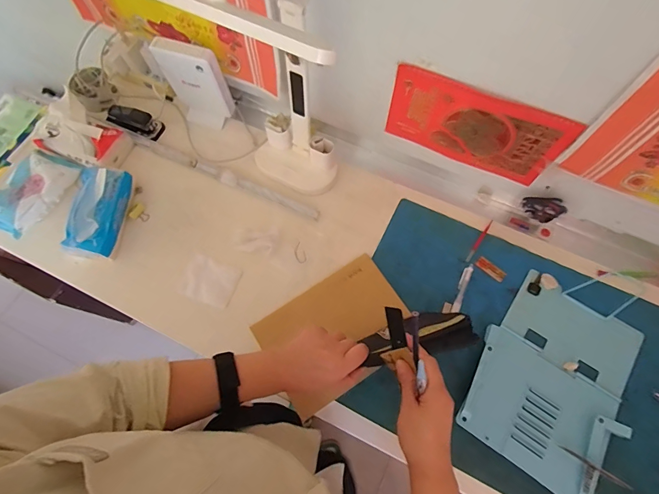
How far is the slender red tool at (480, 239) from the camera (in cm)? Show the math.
Opposite edges: (490, 220), (466, 263)
Physical size across the line of sight: about 9.4 cm
Apparent size = sqrt((490 - 466)^2 + (263 - 220)^2) = 49 px
Focal length: about 360 px
Depth = focal length * physical size / apparent size = 360 * 9.4 / 49 = 69.1 cm
